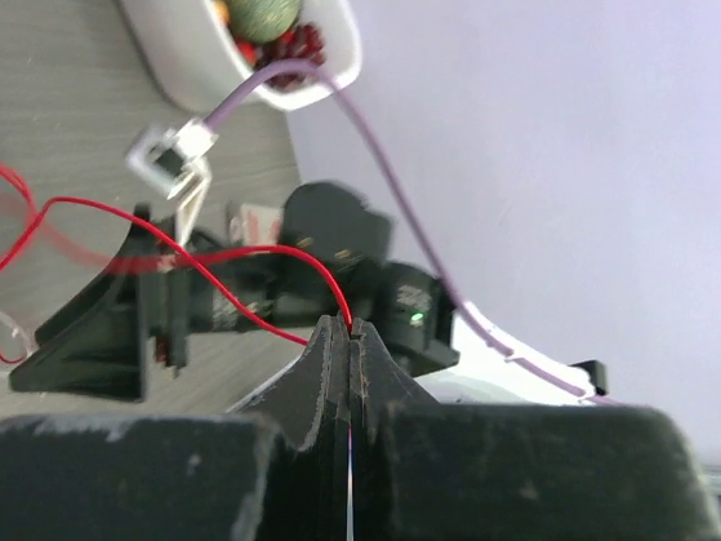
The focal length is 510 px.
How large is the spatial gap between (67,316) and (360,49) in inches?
24.51

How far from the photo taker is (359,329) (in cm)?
12.8

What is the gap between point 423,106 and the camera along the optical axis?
80.2cm

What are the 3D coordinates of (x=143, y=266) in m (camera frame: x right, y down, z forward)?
(-0.122, -0.002, 0.284)

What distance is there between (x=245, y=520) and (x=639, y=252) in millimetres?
797

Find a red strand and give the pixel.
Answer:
(222, 253)

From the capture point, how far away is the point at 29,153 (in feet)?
1.544

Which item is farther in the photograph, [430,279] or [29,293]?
[29,293]

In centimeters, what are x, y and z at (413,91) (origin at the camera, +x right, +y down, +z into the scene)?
(8.5, -28.7, 80.4)

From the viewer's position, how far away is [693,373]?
0.725 m

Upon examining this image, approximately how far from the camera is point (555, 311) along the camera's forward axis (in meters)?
0.790

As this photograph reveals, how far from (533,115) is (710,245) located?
29.7 cm

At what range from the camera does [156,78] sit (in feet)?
1.988

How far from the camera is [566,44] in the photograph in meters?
0.691

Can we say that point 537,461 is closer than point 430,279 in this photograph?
Yes

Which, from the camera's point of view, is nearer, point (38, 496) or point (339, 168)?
point (38, 496)

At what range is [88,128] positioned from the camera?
528mm

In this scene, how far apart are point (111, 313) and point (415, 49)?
2.161 ft
